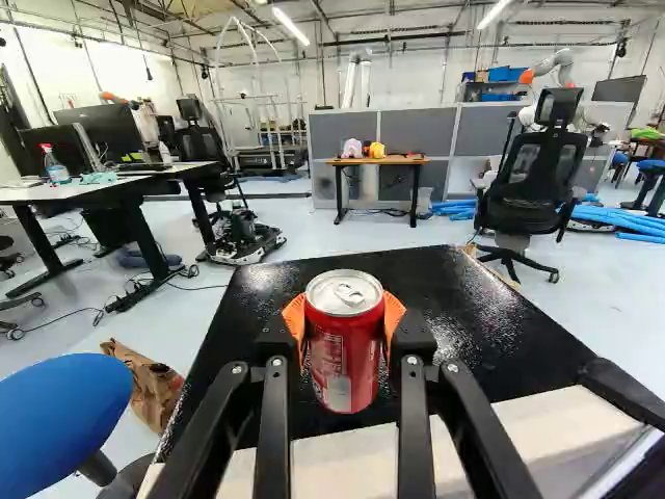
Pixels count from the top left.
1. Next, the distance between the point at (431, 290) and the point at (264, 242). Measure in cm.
202.8 centimetres
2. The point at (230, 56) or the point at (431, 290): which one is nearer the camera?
the point at (431, 290)
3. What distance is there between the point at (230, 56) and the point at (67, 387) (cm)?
827.4 centimetres
